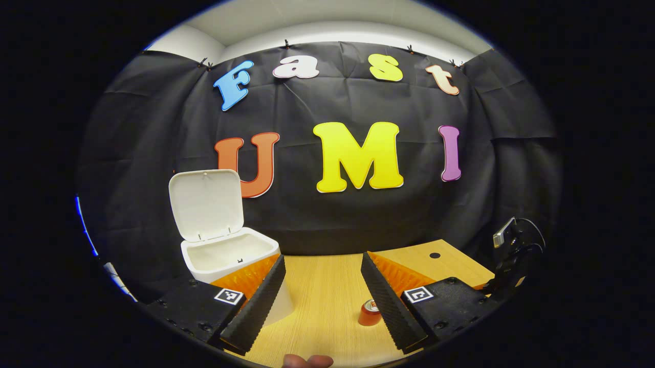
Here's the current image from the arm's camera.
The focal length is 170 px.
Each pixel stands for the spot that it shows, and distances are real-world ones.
Measured point to point, pixel (220, 252) and pixel (252, 243) are 0.097 m apart.
Between pixel (257, 149) and pixel (279, 275), the one that comes first in depth is pixel (279, 275).
The camera is separated from pixel (220, 252) by 0.330 m.
Between pixel (402, 299) and pixel (368, 271), the distance is 0.055 m.
Pixel (368, 271) is at a depth of 0.118 m.
From where the picture was taken, pixel (332, 122) is about 0.571 m away.
The distance from pixel (279, 275) to pixel (332, 122) is 0.585 m.
